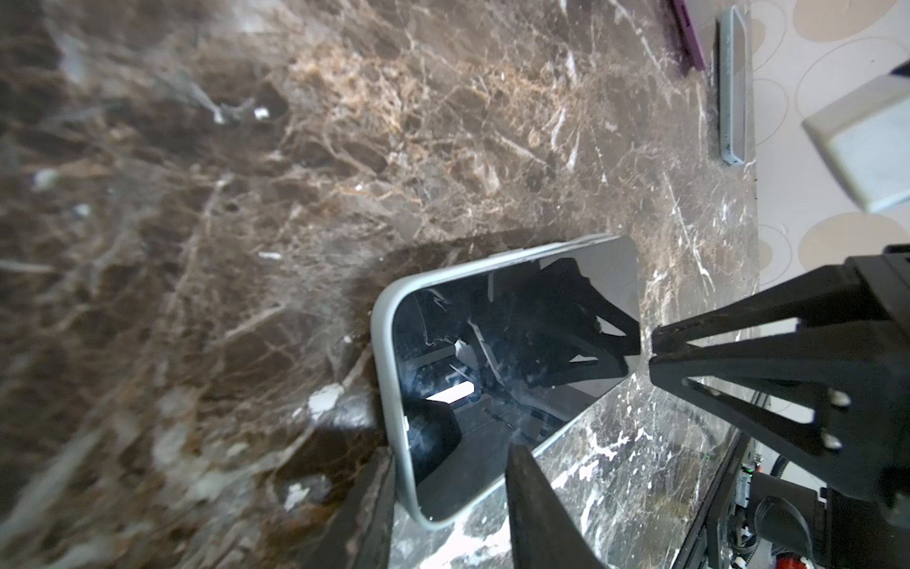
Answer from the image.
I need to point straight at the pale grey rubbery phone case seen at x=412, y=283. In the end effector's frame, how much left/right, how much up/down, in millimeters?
left 10 millimetres / up 48 millimetres
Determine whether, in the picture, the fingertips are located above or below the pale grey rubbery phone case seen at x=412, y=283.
below
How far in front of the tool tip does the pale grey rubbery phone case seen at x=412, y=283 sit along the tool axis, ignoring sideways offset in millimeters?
19 millimetres
